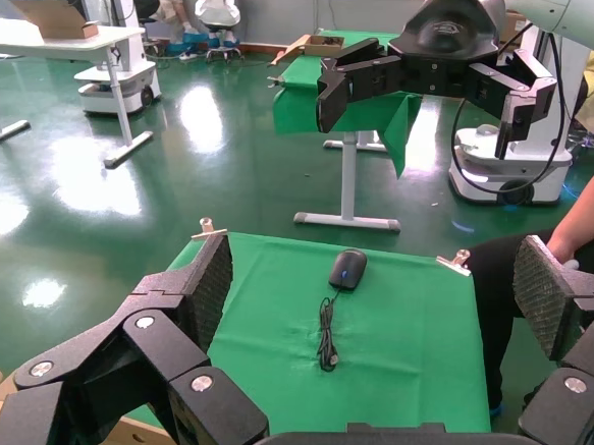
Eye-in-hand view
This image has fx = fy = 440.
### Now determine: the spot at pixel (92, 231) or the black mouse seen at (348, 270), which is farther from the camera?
the spot at pixel (92, 231)

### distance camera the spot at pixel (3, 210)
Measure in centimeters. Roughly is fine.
224 centimeters

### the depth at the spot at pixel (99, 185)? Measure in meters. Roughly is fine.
2.44 meters

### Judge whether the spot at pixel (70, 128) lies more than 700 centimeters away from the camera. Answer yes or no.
no

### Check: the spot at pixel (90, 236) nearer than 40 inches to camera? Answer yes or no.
no

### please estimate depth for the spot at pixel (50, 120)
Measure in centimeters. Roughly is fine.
319 centimeters

